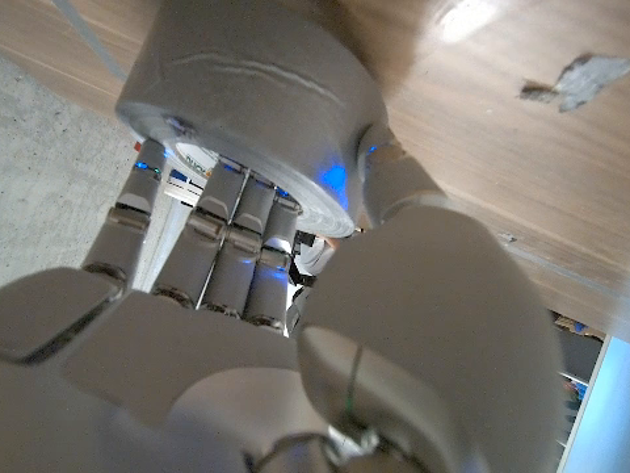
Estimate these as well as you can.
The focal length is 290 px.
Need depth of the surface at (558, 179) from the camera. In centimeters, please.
19.1 cm
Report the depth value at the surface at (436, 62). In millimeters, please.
133 mm
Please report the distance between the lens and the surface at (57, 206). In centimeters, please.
56.1 cm
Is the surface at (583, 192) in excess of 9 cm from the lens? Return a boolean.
True
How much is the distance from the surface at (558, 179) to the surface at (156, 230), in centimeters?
147.0 cm
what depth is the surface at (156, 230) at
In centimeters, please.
133.6 cm
